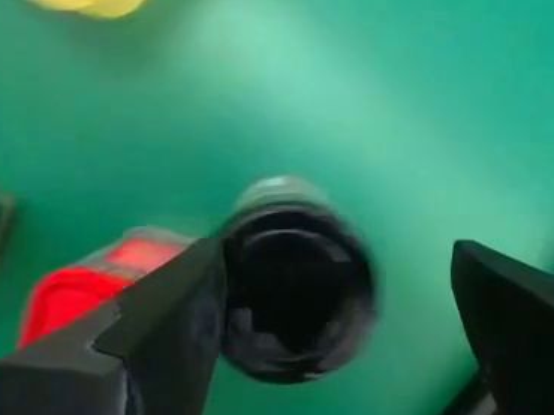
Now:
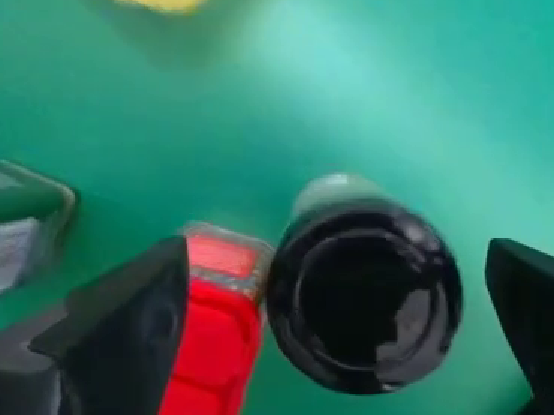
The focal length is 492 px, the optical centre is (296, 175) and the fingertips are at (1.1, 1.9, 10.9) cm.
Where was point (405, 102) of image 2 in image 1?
[346, 105]
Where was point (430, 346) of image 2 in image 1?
[352, 336]
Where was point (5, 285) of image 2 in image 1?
out of view
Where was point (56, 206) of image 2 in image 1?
out of view
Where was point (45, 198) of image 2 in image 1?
out of view
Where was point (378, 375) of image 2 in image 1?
[309, 365]
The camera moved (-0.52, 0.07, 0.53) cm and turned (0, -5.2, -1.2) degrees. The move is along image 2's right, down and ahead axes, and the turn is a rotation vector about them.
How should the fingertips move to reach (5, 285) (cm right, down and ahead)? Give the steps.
Match in image 1: out of view, so can't triangulate
Depth ≈ 18.3 cm
Right of the camera ≈ -11.0 cm
Down from the camera ≈ 4.1 cm
Offset = (right, down, depth) - fingertips = (-11.0, 4.1, 18.3) - (1.1, 1.9, 10.9) = (-12.1, 2.2, 7.4) cm
Is that point where the fingertips would close? no
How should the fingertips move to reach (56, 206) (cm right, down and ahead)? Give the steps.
Match in image 1: out of view, so can't triangulate
Depth ≈ 20.4 cm
Right of the camera = (x - centre x) * depth / focal length = (56 - 296) * 20.4 / 492 = -10.0 cm
Down from the camera = (y - centre y) * depth / focal length = (206 - 175) * 20.4 / 492 = 1.3 cm
Offset = (right, down, depth) - fingertips = (-10.0, 1.3, 20.4) - (1.1, 1.9, 10.9) = (-11.1, -0.6, 9.5) cm
Is that point where the fingertips would close? no
